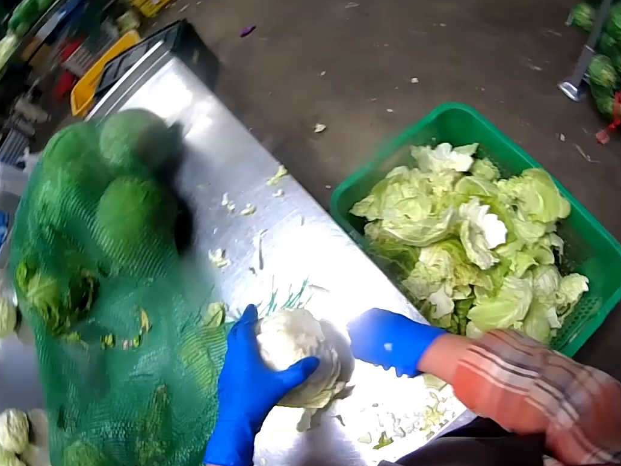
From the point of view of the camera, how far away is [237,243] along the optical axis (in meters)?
0.600

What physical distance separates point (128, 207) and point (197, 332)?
0.223 m

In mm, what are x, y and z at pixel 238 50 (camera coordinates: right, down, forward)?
(-432, -1012, 1857)

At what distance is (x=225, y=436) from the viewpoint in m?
0.336

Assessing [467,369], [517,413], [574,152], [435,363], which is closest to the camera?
[517,413]

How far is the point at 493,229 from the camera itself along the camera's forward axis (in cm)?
67.8

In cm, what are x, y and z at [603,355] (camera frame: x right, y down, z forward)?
(98.1, 39.2, 91.3)

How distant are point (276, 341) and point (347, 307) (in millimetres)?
146

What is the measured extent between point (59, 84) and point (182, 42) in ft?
5.824

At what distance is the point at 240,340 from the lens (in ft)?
1.354

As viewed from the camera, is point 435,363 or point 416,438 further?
point 416,438

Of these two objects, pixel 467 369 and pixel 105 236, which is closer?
pixel 467 369

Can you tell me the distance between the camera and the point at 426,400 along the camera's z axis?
1.421 ft

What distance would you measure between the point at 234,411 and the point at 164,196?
406mm

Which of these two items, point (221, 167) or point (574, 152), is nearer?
point (221, 167)

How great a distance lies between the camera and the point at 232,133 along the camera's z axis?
0.685 metres

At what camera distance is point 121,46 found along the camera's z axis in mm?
1870

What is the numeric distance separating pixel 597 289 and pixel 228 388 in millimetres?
839

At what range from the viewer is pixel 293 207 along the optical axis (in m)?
0.586

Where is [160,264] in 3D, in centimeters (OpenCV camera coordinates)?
(-23.4, 4.1, 54.1)

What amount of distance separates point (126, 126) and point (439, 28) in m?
1.486

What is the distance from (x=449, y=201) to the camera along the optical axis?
725mm

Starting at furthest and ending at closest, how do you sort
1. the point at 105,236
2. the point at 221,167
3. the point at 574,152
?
the point at 574,152 → the point at 221,167 → the point at 105,236
